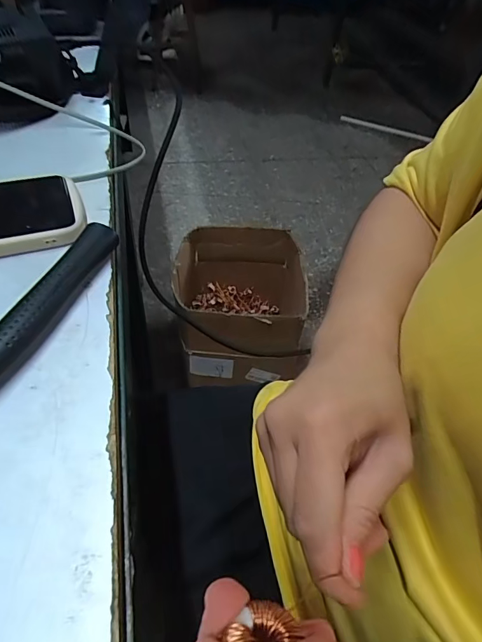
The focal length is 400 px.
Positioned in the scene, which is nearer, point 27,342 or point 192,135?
point 27,342

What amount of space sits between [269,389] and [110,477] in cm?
25.6

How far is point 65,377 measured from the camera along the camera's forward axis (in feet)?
0.715

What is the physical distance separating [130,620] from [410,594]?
0.486 feet

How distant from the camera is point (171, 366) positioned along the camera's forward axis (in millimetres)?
958

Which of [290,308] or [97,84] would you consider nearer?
[97,84]

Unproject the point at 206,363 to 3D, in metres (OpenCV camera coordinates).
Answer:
(-0.077, 0.095, 0.905)

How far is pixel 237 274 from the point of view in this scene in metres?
1.095

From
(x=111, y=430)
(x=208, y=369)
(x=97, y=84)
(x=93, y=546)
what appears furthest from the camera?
(x=208, y=369)

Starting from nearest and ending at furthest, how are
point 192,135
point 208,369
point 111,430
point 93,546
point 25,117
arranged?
point 93,546 < point 111,430 < point 25,117 < point 208,369 < point 192,135

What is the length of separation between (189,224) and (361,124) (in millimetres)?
1227

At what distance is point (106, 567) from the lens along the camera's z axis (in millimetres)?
162

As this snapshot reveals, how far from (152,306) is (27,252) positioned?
0.919 meters

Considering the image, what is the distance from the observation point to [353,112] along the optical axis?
2088 mm

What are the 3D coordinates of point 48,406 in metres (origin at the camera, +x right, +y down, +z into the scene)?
(-0.098, 0.043, 0.204)

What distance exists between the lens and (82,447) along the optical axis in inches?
7.57

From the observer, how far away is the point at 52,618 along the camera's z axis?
0.151 meters

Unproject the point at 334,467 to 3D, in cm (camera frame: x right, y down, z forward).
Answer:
(3.8, 6.0, 16.5)

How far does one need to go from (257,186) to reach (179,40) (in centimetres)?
134.7

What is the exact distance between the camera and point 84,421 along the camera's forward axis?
200 mm

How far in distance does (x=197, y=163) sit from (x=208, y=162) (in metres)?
0.049

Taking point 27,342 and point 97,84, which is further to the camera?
point 97,84

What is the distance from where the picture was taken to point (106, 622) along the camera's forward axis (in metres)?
0.151
